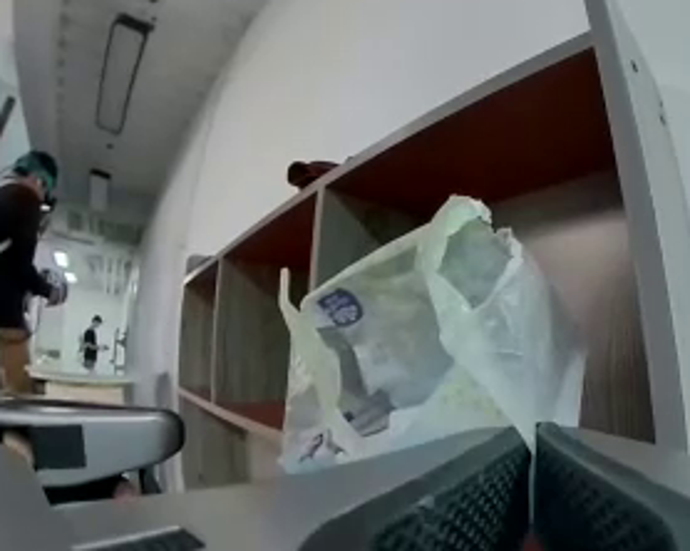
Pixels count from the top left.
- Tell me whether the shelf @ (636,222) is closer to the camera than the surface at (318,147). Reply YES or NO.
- YES
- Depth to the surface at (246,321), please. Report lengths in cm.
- 57.7 centimetres
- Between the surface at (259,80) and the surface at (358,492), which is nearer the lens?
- the surface at (358,492)
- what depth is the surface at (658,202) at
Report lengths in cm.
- 10.6 centimetres
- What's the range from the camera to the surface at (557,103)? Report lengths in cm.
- 17.3 centimetres
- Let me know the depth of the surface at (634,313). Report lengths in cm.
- 20.2 centimetres
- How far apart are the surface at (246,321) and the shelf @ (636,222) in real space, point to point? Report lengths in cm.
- 53.5 centimetres
